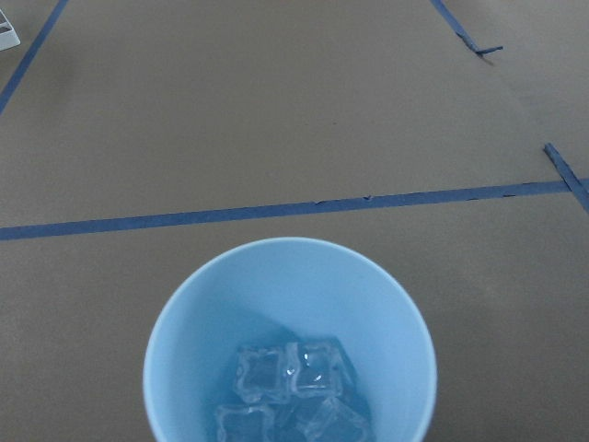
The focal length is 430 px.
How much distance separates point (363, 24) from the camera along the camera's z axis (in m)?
0.410

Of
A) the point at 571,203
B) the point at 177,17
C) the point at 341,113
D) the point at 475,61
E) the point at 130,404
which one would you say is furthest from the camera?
the point at 177,17

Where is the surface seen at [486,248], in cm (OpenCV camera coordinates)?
(10.7, 1.4, 23.9)

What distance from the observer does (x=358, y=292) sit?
6.71 inches

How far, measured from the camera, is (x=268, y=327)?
0.188 meters

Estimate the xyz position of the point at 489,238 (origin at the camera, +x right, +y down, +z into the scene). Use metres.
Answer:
(0.110, 0.009, 0.243)

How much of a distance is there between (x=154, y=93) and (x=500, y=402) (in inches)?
12.28

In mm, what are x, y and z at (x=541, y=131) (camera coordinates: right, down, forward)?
(176, -66, 305)

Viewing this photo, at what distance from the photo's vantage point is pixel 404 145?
0.297m

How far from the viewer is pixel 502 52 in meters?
0.376

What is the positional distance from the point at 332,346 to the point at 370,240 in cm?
7.3

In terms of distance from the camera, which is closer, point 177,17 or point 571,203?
point 571,203

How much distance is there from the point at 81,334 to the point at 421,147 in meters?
0.235

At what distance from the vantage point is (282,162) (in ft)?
0.940

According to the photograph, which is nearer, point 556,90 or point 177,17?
point 556,90

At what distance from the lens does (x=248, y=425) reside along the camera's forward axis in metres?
0.175

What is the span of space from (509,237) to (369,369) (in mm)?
125

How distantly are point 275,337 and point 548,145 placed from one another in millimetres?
233

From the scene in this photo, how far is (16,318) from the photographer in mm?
216

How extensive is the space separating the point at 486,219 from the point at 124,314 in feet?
0.681

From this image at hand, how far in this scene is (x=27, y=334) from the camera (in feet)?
0.689

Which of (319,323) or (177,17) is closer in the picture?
(319,323)

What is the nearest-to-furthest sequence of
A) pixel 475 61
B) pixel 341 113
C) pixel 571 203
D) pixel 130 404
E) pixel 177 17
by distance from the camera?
pixel 130 404
pixel 571 203
pixel 341 113
pixel 475 61
pixel 177 17
